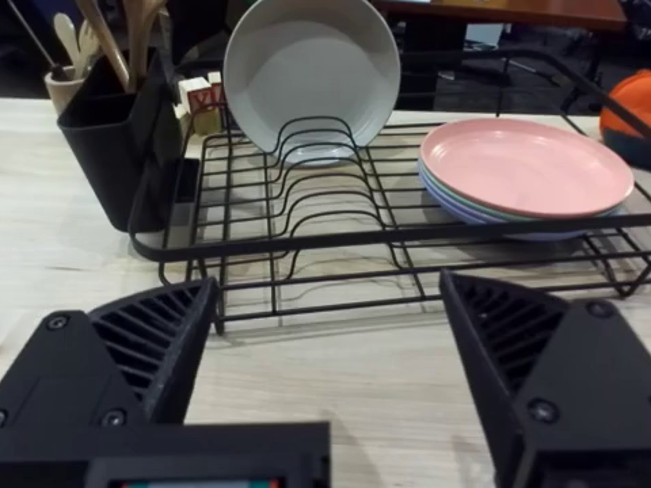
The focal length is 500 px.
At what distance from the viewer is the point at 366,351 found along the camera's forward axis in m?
0.353

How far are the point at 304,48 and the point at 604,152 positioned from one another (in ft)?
0.985

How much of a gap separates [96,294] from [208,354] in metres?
0.114

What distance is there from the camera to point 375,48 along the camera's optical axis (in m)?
0.502

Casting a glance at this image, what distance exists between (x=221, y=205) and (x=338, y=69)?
0.187m

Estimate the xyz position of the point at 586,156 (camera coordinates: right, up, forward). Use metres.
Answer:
(0.239, 0.080, 0.454)

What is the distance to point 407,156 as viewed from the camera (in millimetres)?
552

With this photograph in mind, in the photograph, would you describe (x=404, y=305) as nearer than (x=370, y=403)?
No

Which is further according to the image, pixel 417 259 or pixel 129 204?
pixel 417 259

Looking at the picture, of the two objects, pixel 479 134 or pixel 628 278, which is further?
pixel 479 134

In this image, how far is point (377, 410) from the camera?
1.047 feet

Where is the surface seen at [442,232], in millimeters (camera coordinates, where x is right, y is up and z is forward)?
(72, 7, 304)

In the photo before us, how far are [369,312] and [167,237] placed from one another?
0.171m

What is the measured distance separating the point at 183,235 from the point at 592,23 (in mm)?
1410

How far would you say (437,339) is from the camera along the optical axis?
1.184 ft

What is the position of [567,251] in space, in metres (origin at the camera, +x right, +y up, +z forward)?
(0.210, -0.006, 0.431)

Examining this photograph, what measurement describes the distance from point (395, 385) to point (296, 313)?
3.32 inches

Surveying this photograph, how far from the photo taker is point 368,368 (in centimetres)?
34.3

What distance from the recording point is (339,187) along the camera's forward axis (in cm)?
50.5

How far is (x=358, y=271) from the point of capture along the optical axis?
1.347 feet

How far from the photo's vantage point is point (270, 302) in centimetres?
38.4

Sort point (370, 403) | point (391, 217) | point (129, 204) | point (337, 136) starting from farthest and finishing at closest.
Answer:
1. point (337, 136)
2. point (391, 217)
3. point (129, 204)
4. point (370, 403)

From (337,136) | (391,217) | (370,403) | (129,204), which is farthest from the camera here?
(337,136)
